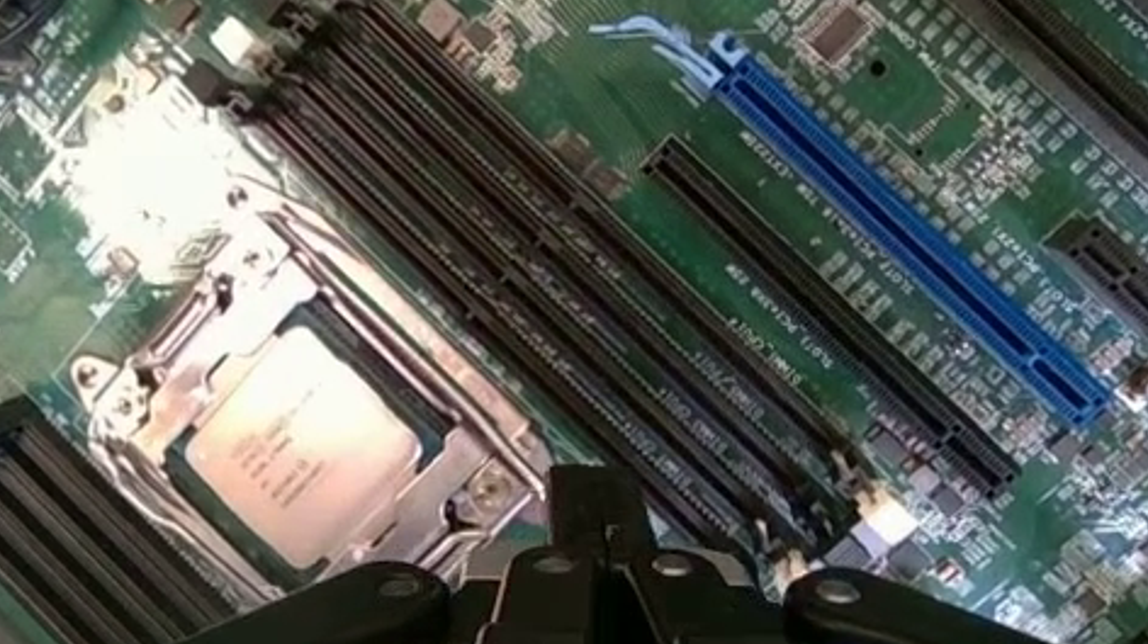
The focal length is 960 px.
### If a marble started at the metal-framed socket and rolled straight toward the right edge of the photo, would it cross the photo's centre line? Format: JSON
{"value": "yes"}

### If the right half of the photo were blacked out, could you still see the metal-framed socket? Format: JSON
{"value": "yes"}

